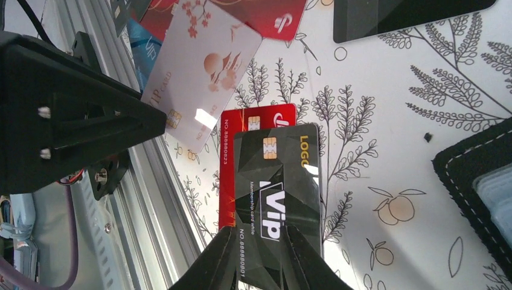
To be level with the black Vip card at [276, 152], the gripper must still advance forty-nine millimetres.
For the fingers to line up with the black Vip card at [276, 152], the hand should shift seven millimetres to the right.
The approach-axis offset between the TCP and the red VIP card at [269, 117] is sixty millimetres.
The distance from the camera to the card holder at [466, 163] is eighty-three millimetres.
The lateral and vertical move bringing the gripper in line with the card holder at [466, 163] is sixty-six millimetres to the right and thirty-one millimetres up.
